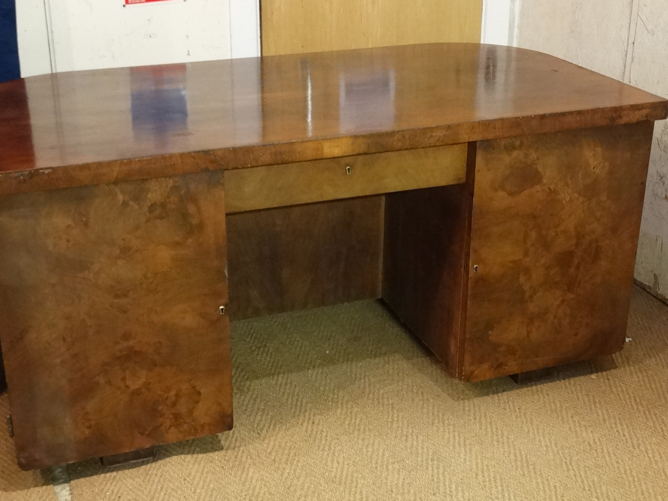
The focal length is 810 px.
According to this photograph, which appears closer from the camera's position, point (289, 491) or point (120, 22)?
point (289, 491)

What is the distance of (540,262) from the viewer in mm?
1721

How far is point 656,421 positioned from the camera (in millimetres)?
1761

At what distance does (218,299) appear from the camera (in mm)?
1499

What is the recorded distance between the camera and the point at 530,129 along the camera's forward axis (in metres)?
1.58

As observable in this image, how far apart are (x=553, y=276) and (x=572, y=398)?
30 cm

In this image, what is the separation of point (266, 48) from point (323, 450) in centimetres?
136

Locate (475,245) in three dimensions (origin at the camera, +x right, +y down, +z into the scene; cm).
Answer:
(29, -1, 166)

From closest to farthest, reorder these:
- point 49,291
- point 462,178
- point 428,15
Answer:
point 49,291 < point 462,178 < point 428,15

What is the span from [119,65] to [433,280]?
117 cm

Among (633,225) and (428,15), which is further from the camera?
(428,15)

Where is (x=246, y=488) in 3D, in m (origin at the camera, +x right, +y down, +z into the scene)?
(-0.17, 0.45, 1.55)

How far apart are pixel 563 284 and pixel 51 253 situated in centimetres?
105

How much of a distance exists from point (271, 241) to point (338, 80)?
0.45 m

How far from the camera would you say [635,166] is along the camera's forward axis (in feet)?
5.65

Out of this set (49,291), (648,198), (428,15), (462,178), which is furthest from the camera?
(428,15)

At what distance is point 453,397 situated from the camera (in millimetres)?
1834

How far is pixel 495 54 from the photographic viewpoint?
210cm

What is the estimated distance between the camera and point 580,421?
1755 mm

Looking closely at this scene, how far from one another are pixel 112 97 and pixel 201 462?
779mm

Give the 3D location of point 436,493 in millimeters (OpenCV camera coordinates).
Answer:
(192, 458, 1539)

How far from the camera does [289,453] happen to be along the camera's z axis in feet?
5.39
